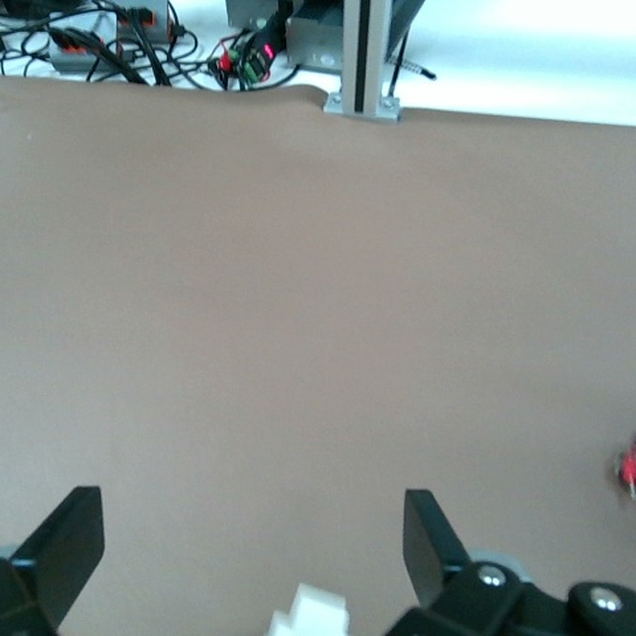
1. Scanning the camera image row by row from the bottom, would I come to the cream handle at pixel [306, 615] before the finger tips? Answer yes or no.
Yes.
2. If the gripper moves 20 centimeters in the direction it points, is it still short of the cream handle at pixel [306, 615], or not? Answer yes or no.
no
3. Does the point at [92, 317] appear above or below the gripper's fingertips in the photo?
The point at [92, 317] appears above the gripper's fingertips in the photo.
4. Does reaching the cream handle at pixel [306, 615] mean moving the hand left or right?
Looks like right.
